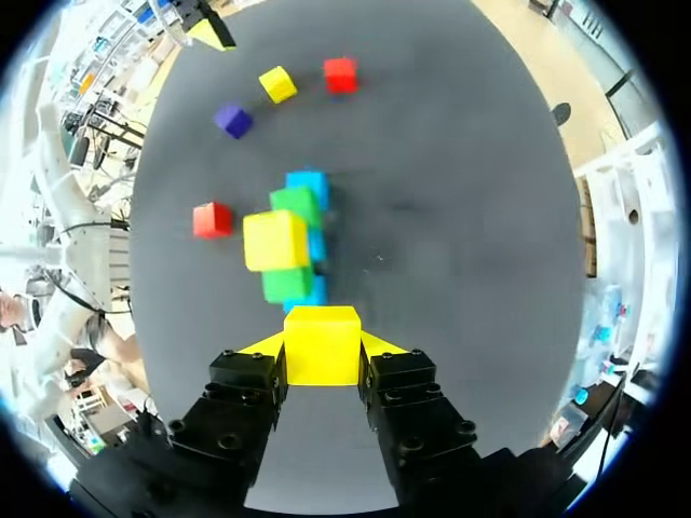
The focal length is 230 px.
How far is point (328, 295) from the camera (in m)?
0.207
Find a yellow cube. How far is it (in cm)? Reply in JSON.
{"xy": [274, 234], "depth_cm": 12.5}
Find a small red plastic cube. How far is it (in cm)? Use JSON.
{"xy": [212, 216], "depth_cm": 20.3}
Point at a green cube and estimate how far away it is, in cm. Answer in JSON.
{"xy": [298, 200], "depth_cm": 15.4}
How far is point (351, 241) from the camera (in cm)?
20.6
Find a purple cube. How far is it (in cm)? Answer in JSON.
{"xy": [231, 118], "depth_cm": 20.5}
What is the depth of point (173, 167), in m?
0.258
